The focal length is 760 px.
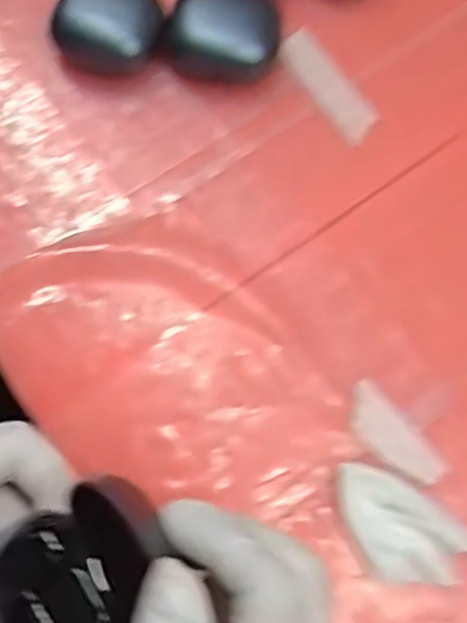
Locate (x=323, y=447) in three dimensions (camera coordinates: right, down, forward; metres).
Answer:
(0.037, 0.056, 0.342)

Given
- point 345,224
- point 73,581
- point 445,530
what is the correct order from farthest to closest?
point 345,224 > point 445,530 > point 73,581

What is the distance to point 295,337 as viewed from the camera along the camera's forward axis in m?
0.355

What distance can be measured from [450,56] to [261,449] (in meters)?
0.226

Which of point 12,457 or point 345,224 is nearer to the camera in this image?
point 12,457

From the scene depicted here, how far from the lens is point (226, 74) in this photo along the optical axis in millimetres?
382

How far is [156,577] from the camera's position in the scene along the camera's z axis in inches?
8.66

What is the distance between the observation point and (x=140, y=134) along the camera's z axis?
1.242 feet

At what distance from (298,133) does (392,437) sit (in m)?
0.149

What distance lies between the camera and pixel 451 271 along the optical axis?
369mm

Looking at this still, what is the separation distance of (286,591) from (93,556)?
62 mm

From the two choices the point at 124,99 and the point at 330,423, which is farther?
the point at 124,99

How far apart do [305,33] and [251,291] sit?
0.144m

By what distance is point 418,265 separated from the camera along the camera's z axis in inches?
14.52

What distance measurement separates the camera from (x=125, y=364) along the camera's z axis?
0.346 meters

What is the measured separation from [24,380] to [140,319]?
58mm

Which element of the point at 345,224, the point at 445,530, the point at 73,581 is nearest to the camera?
the point at 73,581

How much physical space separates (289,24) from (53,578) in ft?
0.954

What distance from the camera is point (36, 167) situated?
37.0 centimetres

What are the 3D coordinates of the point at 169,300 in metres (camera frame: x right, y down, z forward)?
(-0.030, -0.005, 0.356)

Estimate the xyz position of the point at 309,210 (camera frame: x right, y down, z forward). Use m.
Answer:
(0.036, -0.049, 0.372)

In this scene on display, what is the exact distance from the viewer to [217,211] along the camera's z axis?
1.215ft
